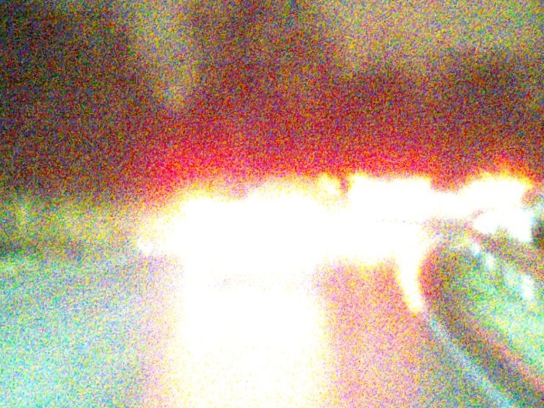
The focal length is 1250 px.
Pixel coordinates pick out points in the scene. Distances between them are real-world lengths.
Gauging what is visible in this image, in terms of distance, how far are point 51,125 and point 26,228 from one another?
2.77 meters

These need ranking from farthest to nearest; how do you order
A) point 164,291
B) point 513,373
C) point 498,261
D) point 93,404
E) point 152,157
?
point 152,157 → point 498,261 → point 164,291 → point 513,373 → point 93,404

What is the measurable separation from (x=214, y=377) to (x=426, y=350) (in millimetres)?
2590

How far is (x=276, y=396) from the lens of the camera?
863 cm

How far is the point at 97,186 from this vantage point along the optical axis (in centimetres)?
4000

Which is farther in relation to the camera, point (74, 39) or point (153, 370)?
point (74, 39)

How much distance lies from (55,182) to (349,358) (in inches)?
962

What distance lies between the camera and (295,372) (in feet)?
31.6

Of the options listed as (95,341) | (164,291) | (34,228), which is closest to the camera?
(95,341)

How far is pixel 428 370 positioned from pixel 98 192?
3005cm

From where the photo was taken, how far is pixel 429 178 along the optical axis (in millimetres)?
38895

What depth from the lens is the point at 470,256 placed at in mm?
21004

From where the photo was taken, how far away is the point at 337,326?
12.3 m

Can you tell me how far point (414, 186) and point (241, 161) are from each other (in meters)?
22.3

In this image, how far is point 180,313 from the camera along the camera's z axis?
1372 centimetres

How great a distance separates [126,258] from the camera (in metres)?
22.4

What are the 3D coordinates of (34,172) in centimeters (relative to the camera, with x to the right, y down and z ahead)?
(-648, -83, 3375)

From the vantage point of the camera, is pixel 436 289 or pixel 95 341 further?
pixel 436 289

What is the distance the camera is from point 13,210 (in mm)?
33899

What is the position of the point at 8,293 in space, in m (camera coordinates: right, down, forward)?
(-3.30, 1.07, 15.50)

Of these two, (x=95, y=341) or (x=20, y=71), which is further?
(x=20, y=71)

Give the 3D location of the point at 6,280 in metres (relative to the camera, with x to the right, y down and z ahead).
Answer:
(-3.74, 1.03, 17.41)

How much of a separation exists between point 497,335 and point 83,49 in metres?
23.7
